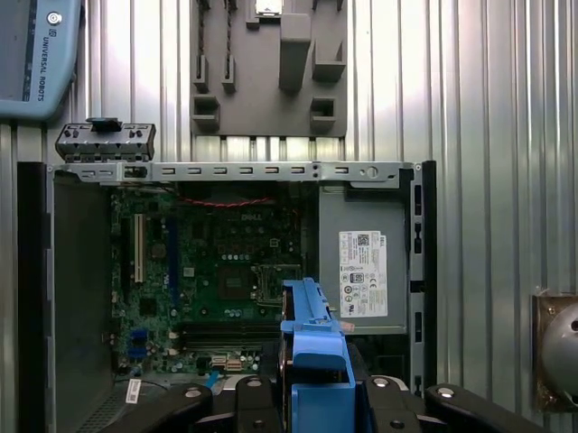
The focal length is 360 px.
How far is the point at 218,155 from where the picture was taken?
1.557 ft

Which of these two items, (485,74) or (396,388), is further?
(485,74)

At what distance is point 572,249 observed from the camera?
48.5 centimetres

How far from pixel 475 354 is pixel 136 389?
43.3 centimetres

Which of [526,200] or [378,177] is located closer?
[378,177]

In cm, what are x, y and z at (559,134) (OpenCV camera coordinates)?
(37.3, -11.9, 48.7)

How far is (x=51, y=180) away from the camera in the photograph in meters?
0.306

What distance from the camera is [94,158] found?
0.349m

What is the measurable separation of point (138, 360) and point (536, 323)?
20.87 inches

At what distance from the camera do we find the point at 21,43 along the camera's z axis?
440 millimetres

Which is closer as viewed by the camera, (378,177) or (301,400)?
(301,400)

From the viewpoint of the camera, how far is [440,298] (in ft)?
1.577

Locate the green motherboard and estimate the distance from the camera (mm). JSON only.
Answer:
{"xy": [226, 270], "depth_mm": 458}

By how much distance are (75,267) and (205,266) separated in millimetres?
150

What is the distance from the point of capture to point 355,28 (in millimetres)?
482

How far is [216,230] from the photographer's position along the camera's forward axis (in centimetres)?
45.9

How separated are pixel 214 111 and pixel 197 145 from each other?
51 millimetres

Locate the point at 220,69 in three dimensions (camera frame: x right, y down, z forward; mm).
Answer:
(-89, -200, 467)
